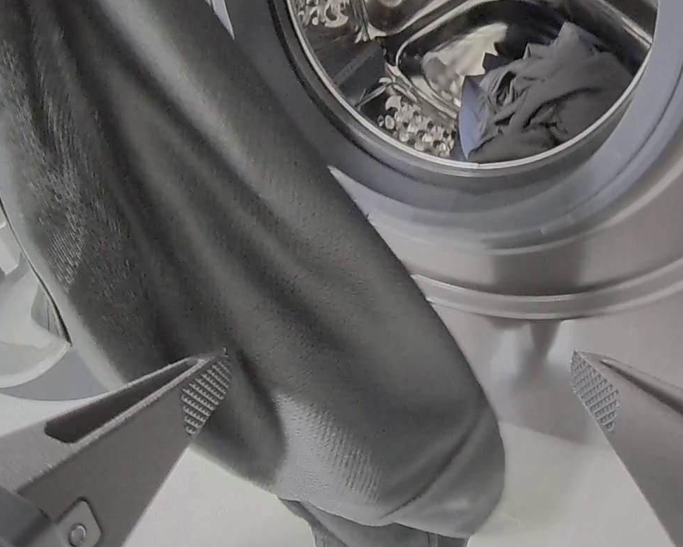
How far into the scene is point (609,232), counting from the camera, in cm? Point (609,232) is at a depth of 16.5 centimeters.
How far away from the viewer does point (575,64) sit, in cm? In camera coordinates, point (575,64) has a depth of 22.4 centimeters.
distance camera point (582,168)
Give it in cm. Point (582,168) is at a depth of 15.6 centimeters.
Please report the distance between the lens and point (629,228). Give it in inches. From where the picture was taken, point (629,228) is about 6.1 inches away.
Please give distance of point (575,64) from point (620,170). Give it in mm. Point (575,64) and point (620,170) are 157 millimeters apart.
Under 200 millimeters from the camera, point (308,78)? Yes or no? No
